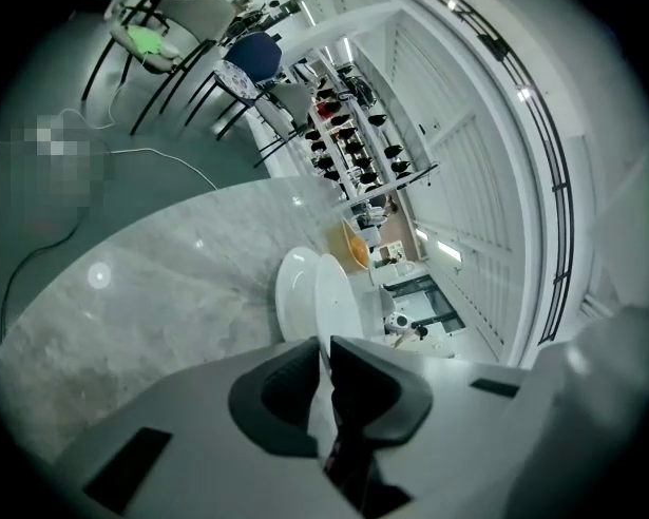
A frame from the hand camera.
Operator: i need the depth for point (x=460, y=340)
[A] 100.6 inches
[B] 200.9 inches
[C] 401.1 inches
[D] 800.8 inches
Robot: [A]
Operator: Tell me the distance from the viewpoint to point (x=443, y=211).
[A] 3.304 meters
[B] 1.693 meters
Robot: [A]
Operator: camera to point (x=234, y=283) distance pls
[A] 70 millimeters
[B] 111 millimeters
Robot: [B]
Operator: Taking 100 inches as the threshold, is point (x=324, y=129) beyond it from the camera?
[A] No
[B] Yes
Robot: [A]
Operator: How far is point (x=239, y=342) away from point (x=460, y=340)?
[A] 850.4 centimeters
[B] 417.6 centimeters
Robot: [B]
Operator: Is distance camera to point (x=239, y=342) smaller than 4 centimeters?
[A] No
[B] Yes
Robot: [A]
